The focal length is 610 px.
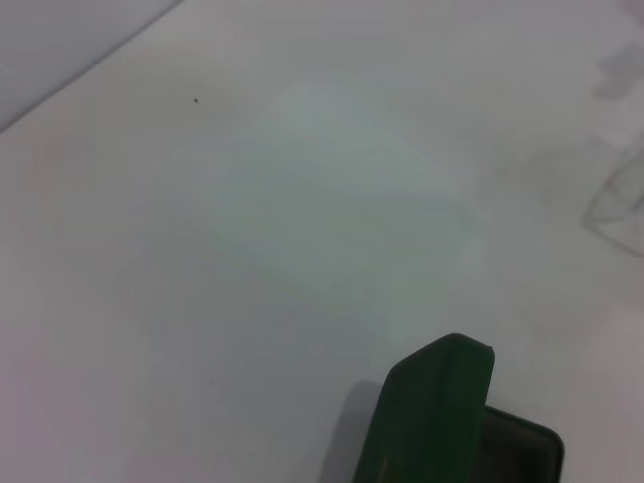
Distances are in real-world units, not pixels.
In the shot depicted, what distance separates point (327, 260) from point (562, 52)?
0.223 m

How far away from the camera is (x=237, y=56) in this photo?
0.397m

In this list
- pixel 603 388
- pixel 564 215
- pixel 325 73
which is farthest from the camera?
pixel 325 73

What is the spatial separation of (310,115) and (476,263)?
0.135 metres

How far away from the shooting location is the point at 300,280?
0.314 meters

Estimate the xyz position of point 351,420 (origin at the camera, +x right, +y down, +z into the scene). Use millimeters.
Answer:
(16, 80, 278)

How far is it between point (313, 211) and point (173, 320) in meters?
0.095

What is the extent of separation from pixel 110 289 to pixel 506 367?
0.648ft

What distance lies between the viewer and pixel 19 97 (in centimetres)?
36.3

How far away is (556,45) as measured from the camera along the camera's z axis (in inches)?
16.16

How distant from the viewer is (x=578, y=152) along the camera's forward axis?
1.189 ft

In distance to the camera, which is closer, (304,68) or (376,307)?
(376,307)

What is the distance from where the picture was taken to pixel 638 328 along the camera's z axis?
0.998 ft

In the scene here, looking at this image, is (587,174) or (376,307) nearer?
(376,307)

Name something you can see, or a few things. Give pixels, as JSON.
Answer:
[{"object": "lid", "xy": [437, 412]}]

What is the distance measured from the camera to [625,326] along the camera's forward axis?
305 millimetres

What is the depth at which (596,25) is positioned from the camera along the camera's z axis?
1.383ft

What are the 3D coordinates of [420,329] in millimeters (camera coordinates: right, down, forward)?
(51, 42, 301)
